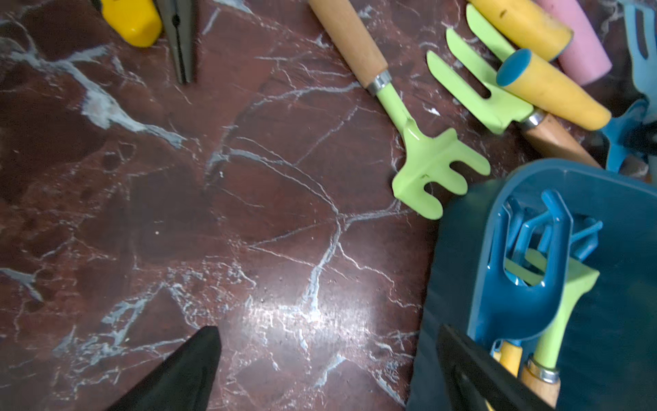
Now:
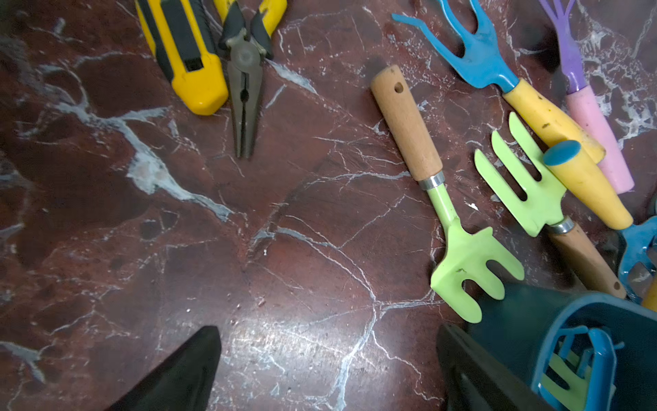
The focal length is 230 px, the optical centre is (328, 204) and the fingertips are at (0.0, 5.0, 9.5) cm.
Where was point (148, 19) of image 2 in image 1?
out of view
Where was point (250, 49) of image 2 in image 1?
out of view
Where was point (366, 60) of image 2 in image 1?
out of view
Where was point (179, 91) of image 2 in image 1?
[109, 20]
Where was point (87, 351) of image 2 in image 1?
[73, 273]
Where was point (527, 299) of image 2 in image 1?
[491, 189]
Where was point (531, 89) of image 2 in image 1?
out of view
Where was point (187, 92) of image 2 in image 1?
[117, 19]
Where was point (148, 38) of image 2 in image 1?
out of view
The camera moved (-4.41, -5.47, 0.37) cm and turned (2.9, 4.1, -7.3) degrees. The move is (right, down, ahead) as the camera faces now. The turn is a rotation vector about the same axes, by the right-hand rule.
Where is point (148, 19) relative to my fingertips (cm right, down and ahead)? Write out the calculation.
In image 1: out of view, so can't triangulate
Estimated depth ≈ 13.2 cm
Right of the camera ≈ -10.3 cm
Down from the camera ≈ -10.0 cm
Offset = (right, down, depth) - fingertips = (-10.3, -10.0, 13.2) - (0.0, 5.0, 9.5) = (-10.3, -15.0, 3.7) cm
Between the fingers? no
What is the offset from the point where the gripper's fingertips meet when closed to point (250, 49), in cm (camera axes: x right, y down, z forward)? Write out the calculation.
In image 1: out of view, so can't triangulate
Estimated depth ≈ 14.9 cm
Right of the camera ≈ -5.0 cm
Down from the camera ≈ -9.4 cm
Offset = (right, down, depth) - fingertips = (-5.0, -9.4, 14.9) - (0.0, 5.0, 9.5) = (-5.0, -14.4, 5.4) cm
Between the fingers? no
